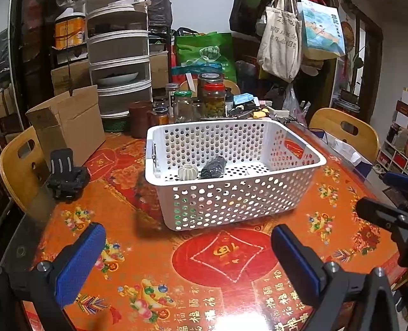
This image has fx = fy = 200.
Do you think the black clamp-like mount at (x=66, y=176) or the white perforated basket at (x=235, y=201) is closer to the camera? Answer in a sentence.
Of the black clamp-like mount at (x=66, y=176) and the white perforated basket at (x=235, y=201), the camera is closer to the white perforated basket.

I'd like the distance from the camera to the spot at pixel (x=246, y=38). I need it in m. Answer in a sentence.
The range from the camera to the spot at pixel (x=246, y=38) is 1.307 m.

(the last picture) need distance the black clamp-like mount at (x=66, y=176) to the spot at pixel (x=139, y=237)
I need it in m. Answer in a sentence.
The distance separating the black clamp-like mount at (x=66, y=176) and the spot at pixel (x=139, y=237) is roughly 0.225 m.

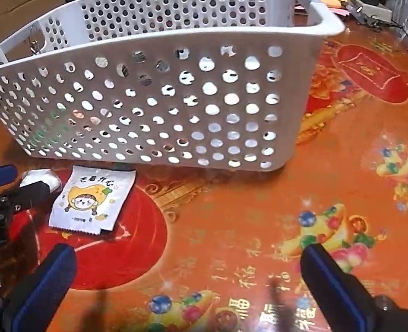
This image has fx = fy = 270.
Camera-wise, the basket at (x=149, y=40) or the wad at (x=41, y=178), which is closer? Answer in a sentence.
Comparing the basket at (x=149, y=40) and the wad at (x=41, y=178), the smaller distance from the camera belongs to the basket.

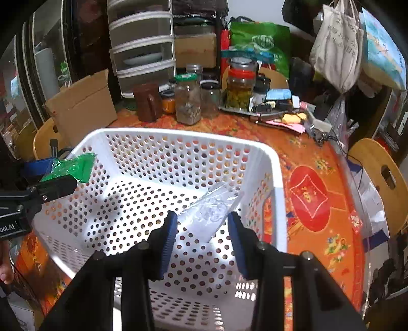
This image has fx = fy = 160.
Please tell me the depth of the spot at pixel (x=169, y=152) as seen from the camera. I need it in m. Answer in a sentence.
From the viewpoint of this photo, the spot at pixel (x=169, y=152) is 0.236 m away.

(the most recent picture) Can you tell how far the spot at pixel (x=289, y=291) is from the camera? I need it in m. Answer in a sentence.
The spot at pixel (x=289, y=291) lies at roughly 0.164 m from the camera.

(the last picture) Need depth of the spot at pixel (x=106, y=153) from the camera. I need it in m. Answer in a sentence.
The spot at pixel (x=106, y=153) is at a depth of 0.257 m.

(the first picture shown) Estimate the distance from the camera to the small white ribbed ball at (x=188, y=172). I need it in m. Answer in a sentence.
The small white ribbed ball at (x=188, y=172) lies at roughly 0.418 m from the camera.

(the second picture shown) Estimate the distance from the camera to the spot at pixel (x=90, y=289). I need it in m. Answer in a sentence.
Looking through the camera, the spot at pixel (x=90, y=289) is about 0.159 m away.

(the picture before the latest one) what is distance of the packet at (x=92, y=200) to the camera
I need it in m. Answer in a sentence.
The range from the camera to the packet at (x=92, y=200) is 0.194 m.

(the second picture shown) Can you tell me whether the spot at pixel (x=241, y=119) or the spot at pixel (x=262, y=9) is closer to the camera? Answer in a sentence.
Between the spot at pixel (x=262, y=9) and the spot at pixel (x=241, y=119), the nearer to the camera turns out to be the spot at pixel (x=241, y=119).

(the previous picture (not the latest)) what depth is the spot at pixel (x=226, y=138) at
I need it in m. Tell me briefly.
The depth of the spot at pixel (x=226, y=138) is 0.171 m.

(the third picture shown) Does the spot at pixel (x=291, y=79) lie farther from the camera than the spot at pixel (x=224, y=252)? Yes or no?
yes

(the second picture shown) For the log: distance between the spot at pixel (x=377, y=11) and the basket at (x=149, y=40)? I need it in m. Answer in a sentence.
The distance from the spot at pixel (x=377, y=11) to the basket at (x=149, y=40) is 0.670 m.

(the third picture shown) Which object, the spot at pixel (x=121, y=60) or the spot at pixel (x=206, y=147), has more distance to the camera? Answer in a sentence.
Seen from the camera, of the spot at pixel (x=121, y=60) and the spot at pixel (x=206, y=147) the further one is the spot at pixel (x=121, y=60).

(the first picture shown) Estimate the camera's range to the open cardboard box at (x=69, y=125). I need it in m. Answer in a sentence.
The open cardboard box at (x=69, y=125) appears at a camera distance of 0.407 m.

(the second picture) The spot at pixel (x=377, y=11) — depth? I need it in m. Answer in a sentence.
The range from the camera to the spot at pixel (x=377, y=11) is 0.474 m.

